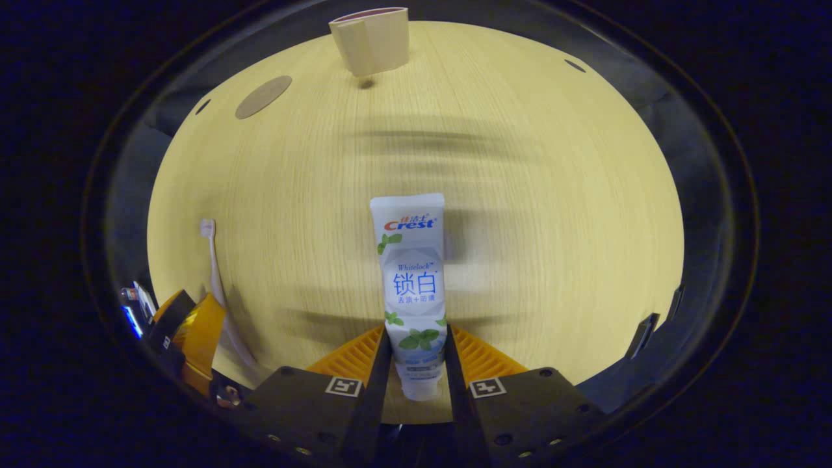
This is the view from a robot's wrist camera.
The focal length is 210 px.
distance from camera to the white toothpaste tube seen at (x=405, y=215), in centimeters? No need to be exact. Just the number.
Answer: 11
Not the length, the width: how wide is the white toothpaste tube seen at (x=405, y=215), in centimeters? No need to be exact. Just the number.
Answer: 3
